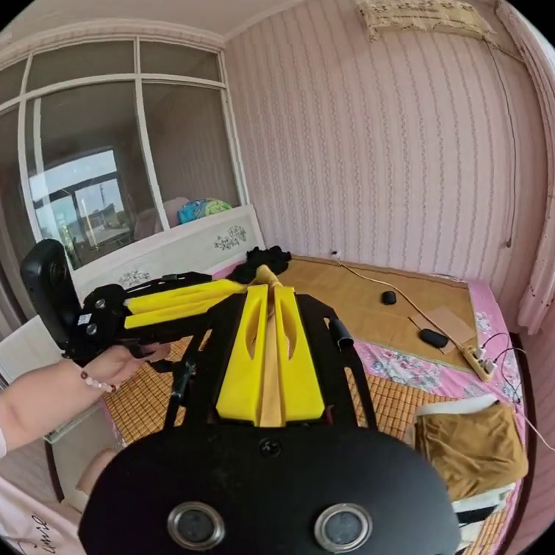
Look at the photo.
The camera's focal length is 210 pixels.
Input: what's the real distance the point at (219, 251) to the point at (340, 194)
(in cm) Round it. Say it as you would aloud.
Output: One hundred ten centimetres.
Input: Find the depth of the point at (340, 194). (in cm) Round it. Say it as you would aloud.
Output: One hundred forty-nine centimetres.
Input: Which one is farther, camera-wise: the point at (362, 290) or the point at (289, 185)?
Output: The point at (289, 185).
Input: I'd like the distance from the camera to the point at (144, 151). (in cm) Round it. Say it as you would aloud.
Output: One hundred twenty centimetres.
